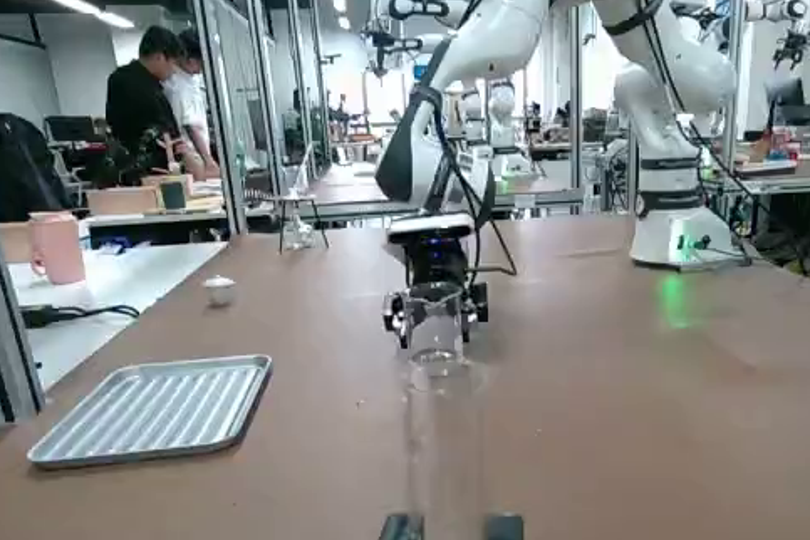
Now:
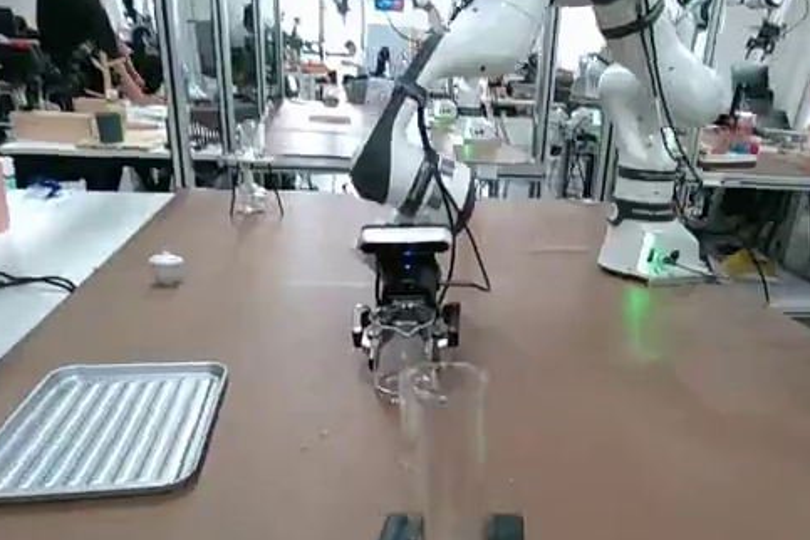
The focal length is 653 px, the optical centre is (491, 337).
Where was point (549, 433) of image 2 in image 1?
[577, 389]
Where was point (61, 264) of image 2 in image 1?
[128, 297]
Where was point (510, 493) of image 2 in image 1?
[537, 436]
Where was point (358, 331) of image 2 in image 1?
[389, 314]
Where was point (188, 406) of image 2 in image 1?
[236, 389]
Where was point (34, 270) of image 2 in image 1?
[104, 304]
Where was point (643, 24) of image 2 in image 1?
[644, 16]
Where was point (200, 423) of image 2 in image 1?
[245, 400]
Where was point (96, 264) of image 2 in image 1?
[159, 295]
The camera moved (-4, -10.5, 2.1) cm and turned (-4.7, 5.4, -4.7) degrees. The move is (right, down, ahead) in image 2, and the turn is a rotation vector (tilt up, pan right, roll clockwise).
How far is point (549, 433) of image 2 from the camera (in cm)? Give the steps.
Match in image 1: (577, 389)
Lens distortion: small
Corrected for the turn = (577, 389) rotated by (4.7, -5.4, 4.7) degrees = (513, 339)
Disparity in y = 339 - 433 = -94 px
Pixels from centre = 339 - 337 = 2 px
Depth = (focal length · move down - pixels from centre · move ahead) / disparity = (653 · (-10.5) - 2 · 2.1) / (-94) = (-6856.5 - 4.2) / (-94) = -6860.7 / (-94) = 73.0 cm
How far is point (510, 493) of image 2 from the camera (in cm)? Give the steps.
Match in image 1: (537, 436)
Lens distortion: small
Corrected for the turn = (537, 436) rotated by (4.7, -5.4, 4.7) degrees = (469, 383)
Disparity in y = 383 - 493 = -110 px
Pixels from centre = 383 - 337 = 46 px
Depth = (focal length · move down - pixels from centre · move ahead) / disparity = (653 · (-10.5) - 46 · 2.1) / (-110) = (-6856.5 - 96.6) / (-110) = -6953.1 / (-110) = 63.2 cm
